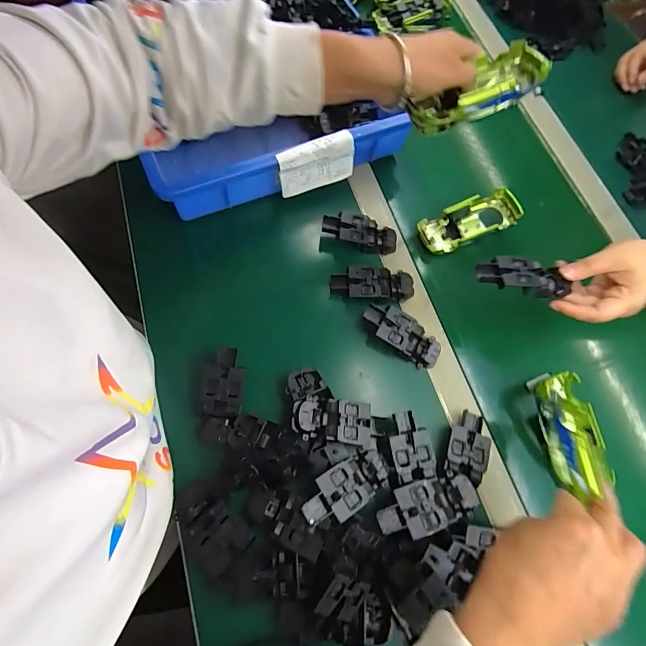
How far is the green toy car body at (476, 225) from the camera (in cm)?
51.4
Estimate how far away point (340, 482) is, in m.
0.359
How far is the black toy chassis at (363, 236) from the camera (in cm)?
48.9
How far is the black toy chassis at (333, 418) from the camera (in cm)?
38.8
